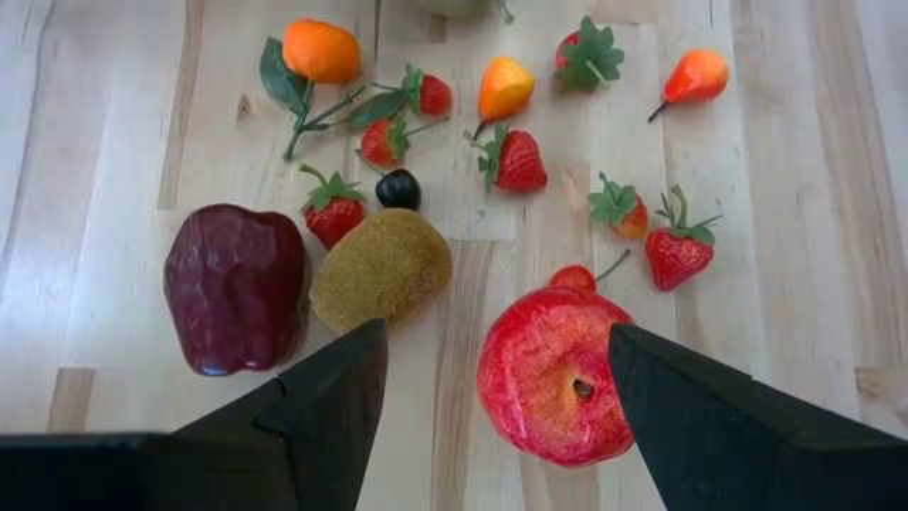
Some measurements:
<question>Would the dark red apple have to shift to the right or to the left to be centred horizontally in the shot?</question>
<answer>right</answer>
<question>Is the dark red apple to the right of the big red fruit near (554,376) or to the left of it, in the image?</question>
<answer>left</answer>
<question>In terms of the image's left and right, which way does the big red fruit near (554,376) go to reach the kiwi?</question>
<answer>left</answer>
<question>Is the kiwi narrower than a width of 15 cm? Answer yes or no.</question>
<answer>yes</answer>
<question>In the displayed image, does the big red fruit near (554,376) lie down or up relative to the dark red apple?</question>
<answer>down</answer>
